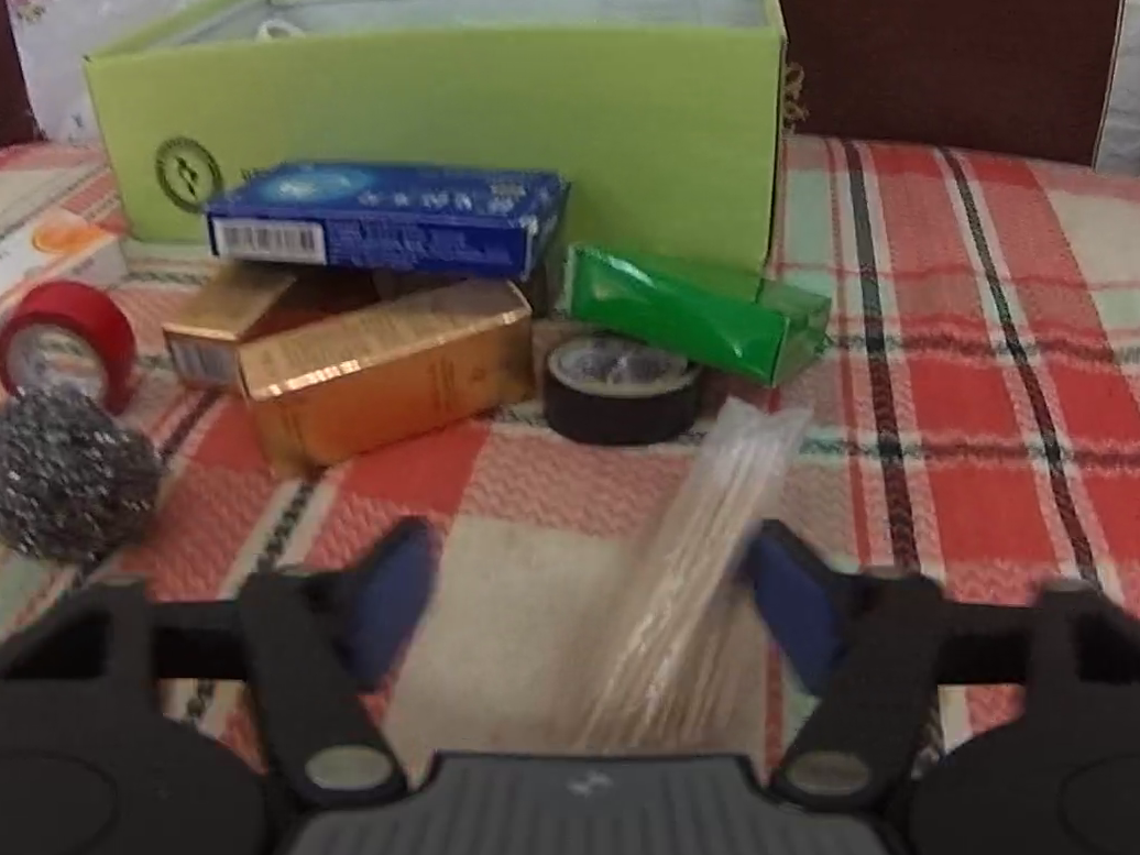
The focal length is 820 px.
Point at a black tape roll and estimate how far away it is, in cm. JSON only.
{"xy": [606, 388], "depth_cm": 21.6}
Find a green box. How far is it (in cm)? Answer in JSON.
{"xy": [655, 110], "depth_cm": 25.3}
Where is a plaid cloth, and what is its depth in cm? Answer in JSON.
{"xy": [1065, 373], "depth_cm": 23.4}
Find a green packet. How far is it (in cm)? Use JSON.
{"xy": [729, 319], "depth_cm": 20.9}
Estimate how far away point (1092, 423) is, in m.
0.216
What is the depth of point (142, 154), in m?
0.299
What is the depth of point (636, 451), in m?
0.219
